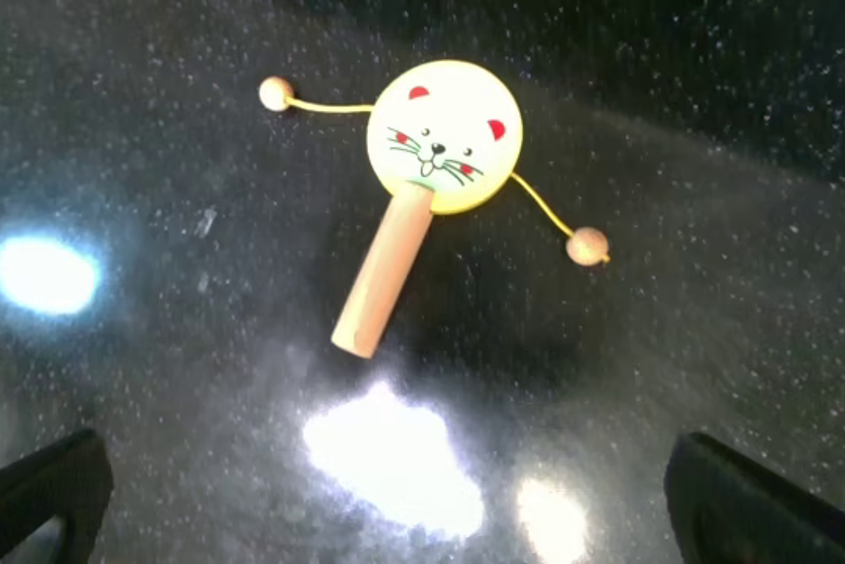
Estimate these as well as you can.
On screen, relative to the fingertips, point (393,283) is higher.
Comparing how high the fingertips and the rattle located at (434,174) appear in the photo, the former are lower.
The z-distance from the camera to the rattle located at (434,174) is 16 centimeters.
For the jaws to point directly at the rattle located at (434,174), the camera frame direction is up.
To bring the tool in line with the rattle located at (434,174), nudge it right.
